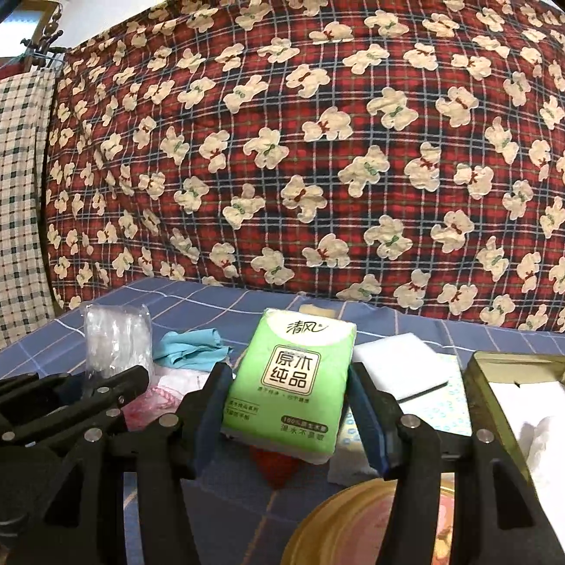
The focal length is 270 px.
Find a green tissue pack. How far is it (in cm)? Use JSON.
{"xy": [285, 399], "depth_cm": 10.2}
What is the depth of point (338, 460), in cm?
14.1
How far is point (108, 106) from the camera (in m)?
0.409
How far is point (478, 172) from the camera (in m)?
0.302
